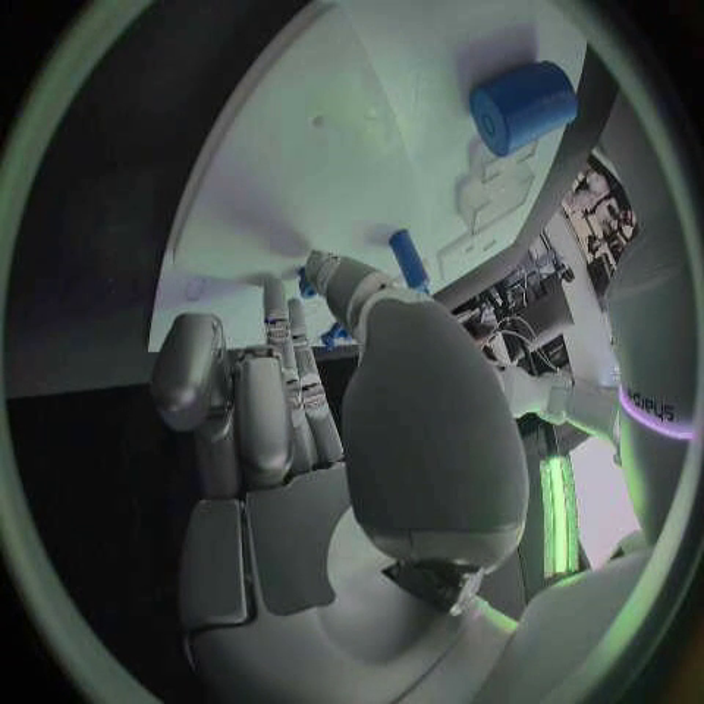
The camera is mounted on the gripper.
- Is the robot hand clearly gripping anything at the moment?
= No, nothing clearly visible
- How far away does the point at (437, 203) sit from the point where this was shot? Use m.
= 0.135
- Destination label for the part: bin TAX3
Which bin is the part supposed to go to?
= TAX3
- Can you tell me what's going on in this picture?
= A grey robotic hand reaches over a pale tabletop with blue cylinders and smaller blue pieces on it, with cluttered equipment in the background.
- Give the depth of the point at (286, 172) relative to the camera. Use m.
= 0.076
- the depth at the peg located at (409, 260)? Use m.
= 0.133
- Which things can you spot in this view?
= Robot hand, blue cylinders, small blue pieces, pale table, cables, green light
- From the camera, how far is the point at (292, 276)? Use m.
= 0.147
